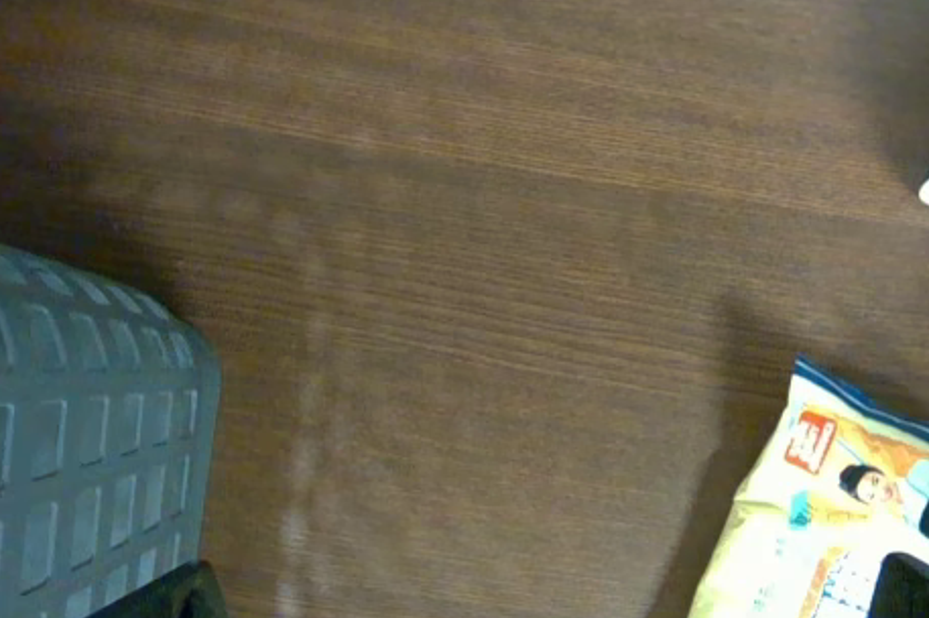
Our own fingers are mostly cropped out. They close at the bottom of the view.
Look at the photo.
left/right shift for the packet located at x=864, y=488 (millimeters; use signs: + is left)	-142
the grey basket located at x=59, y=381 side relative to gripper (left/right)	left
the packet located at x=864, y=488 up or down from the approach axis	down
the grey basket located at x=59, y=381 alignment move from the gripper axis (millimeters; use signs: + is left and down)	[157, 25]
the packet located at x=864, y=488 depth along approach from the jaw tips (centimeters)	17.3
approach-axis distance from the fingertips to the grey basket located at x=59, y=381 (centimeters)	11.3
